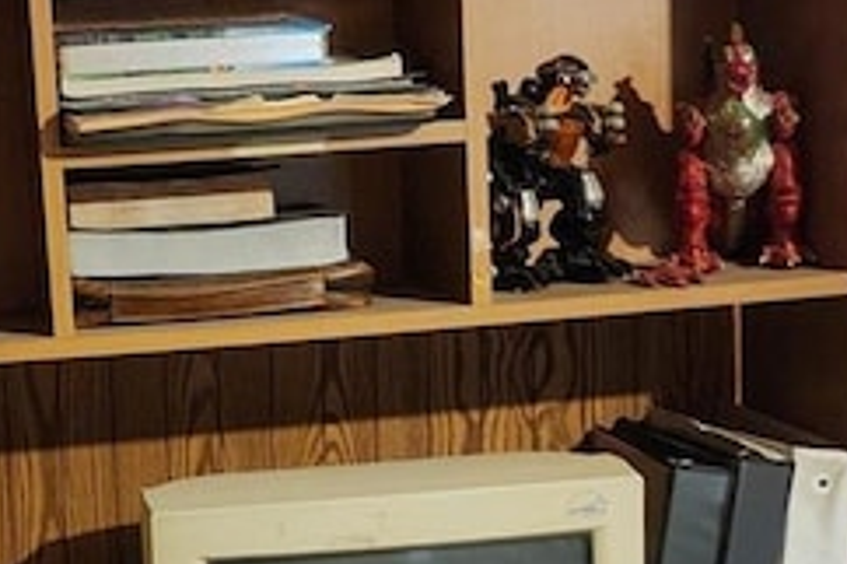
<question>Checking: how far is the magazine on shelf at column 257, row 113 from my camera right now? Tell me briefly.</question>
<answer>The magazine on shelf at column 257, row 113 sits 1.707m from the camera.</answer>
